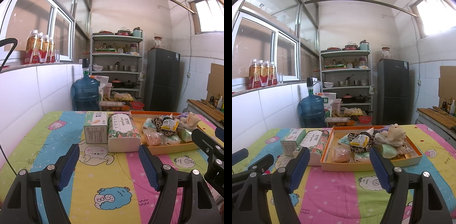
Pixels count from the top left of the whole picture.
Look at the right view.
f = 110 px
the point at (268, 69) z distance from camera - 54.2 centimeters
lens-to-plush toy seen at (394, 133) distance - 28.2 centimeters
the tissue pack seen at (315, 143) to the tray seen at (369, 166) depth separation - 5.4 centimeters
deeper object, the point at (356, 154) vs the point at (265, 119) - the point at (265, 119)
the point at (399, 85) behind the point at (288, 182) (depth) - 170.3 centimeters
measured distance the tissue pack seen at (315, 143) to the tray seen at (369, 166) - 16.9 centimeters
